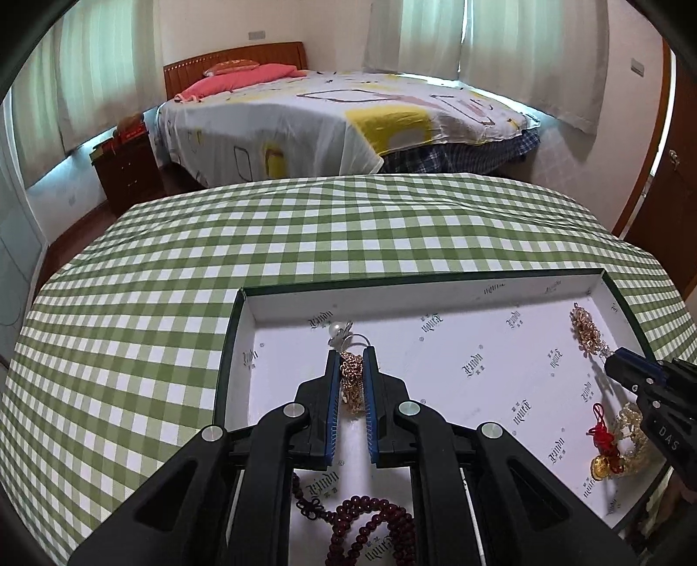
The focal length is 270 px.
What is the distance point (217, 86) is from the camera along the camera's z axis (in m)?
1.22

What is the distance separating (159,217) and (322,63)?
2.48m

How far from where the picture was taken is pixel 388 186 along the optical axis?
1.141 feet

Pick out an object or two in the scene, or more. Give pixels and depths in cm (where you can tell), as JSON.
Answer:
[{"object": "table", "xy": [174, 270], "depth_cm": 22.0}, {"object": "gold chain", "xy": [352, 379]}, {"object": "shallow white-lined box", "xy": [458, 300], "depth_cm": 18.5}, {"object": "pearl ring", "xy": [337, 333]}]

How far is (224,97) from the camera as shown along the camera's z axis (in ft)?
2.90

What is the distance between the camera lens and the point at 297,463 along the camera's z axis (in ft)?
0.20

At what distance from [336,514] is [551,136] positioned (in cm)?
181.1

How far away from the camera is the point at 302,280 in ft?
0.70

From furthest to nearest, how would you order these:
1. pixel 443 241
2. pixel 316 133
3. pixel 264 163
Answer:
pixel 264 163, pixel 316 133, pixel 443 241

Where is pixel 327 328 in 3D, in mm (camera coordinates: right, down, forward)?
(-17, 25, 180)

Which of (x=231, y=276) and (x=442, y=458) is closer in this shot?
(x=442, y=458)

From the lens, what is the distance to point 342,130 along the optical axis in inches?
14.72

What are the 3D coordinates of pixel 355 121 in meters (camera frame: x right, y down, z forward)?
(0.005, -0.272, 0.364)

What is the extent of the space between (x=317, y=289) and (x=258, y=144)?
1.814 ft

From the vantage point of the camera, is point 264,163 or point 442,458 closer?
point 442,458

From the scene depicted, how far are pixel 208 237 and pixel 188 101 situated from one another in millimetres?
1771

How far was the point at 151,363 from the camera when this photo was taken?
15.6cm

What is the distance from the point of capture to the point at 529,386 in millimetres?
148
